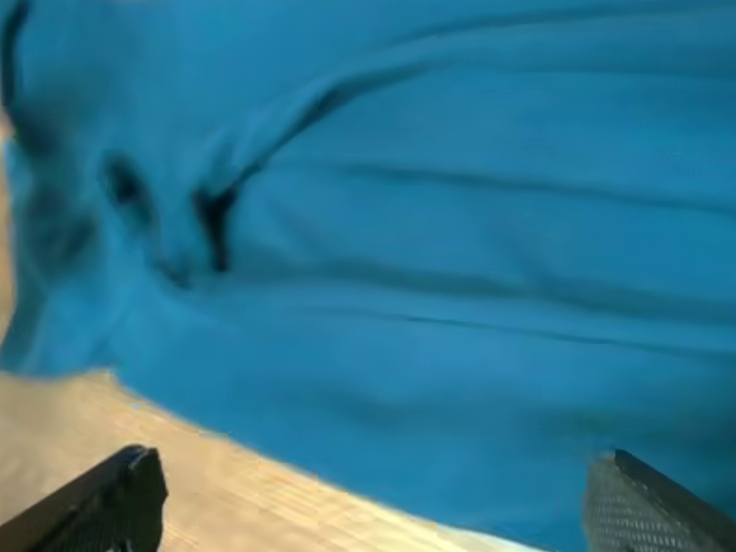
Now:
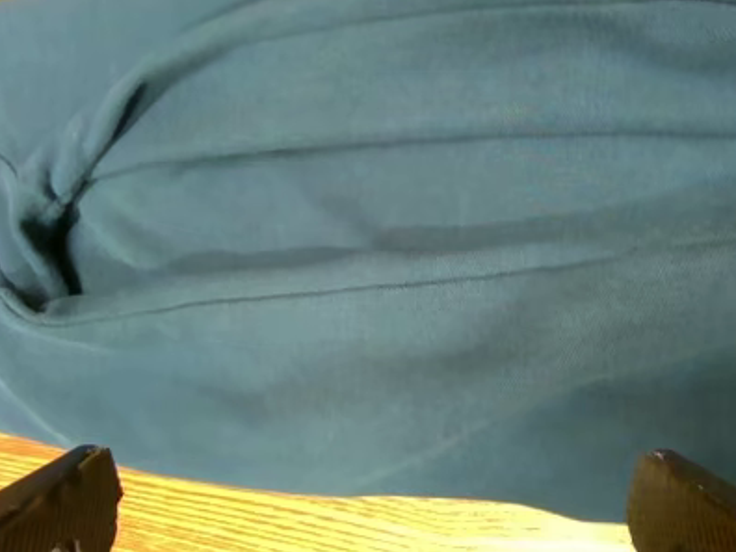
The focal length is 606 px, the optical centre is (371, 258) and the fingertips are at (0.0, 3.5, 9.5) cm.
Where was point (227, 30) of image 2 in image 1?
[432, 54]
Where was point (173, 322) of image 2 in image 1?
[314, 322]
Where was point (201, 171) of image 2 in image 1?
[377, 178]
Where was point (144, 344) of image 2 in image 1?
[282, 337]
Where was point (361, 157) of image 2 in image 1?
[548, 198]
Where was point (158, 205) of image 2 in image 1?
[325, 201]
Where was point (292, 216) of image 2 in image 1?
[458, 242]
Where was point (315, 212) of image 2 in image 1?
[482, 243]
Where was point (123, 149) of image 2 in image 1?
[301, 144]
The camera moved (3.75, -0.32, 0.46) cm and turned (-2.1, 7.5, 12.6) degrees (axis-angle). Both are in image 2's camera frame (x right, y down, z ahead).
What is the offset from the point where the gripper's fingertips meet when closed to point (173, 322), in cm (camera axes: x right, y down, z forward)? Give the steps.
Match in image 1: (314, 322)
Lens distortion: small
With the camera's turn undone = (314, 322) rotated by (2.1, -7.5, -12.6) degrees = (247, 321)
Shift in x = 247 - 173 = 74 px
Pixels from centre = 247 - 371 = -124 px
Depth = (focal length * move right - pixels from centre * move ahead) / shift = (606 * 3.75 - (-124) * 0.46) / 74 = (2272.5 - (-57.04)) / 74 = 2329.54 / 74 = 31.5 cm
Right of the camera = (x - centre x) * depth / focal length = (173 - 371) * 31.5 / 606 = -10.3 cm
Down from the camera = (y - centre y) * depth / focal length = (322 - 258) * 31.5 / 606 = 3.3 cm
From the fingertips = (right, down, depth) - fingertips = (-10.3, 3.3, 31.5) - (0.0, 3.5, 9.5) = (-10.3, -0.2, 22.0) cm
Between the fingers? no
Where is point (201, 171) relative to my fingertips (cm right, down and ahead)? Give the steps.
Match in image 1: (377, 178)
Lens distortion: small
With the camera's turn undone = (377, 178) rotated by (2.1, -7.5, -12.6) degrees = (277, 164)
Shift in x = 277 - 201 = 76 px
Pixels from centre = 277 - 371 = -94 px
Depth = (focal length * move right - pixels from centre * move ahead) / shift = (606 * 3.75 - (-94) * 0.46) / 76 = (2272.5 - (-43.24)) / 76 = 2315.74 / 76 = 30.5 cm
Right of the camera = (x - centre x) * depth / focal length = (201 - 371) * 30.5 / 606 = -8.6 cm
Down from the camera = (y - centre y) * depth / focal length = (171 - 258) * 30.5 / 606 = -4.4 cm
From the fingertips = (right, down, depth) - fingertips = (-8.6, -4.4, 30.5) - (0.0, 3.5, 9.5) = (-8.6, -7.9, 21.0) cm
Between the fingers? no
